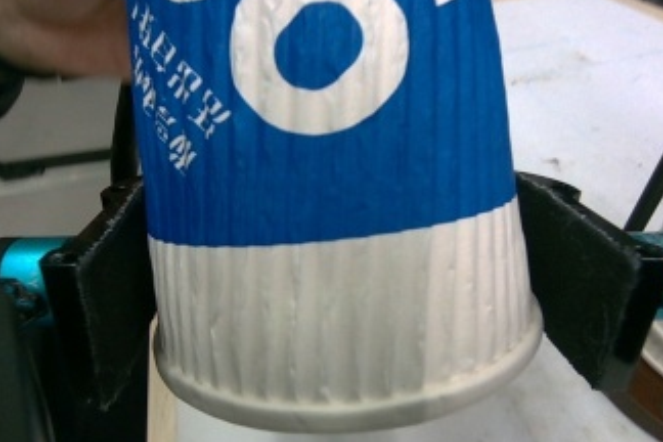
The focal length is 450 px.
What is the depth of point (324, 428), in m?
0.069
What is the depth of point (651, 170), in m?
0.292
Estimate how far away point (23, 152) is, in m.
1.595
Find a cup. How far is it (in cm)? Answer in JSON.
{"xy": [326, 183], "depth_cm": 6.6}
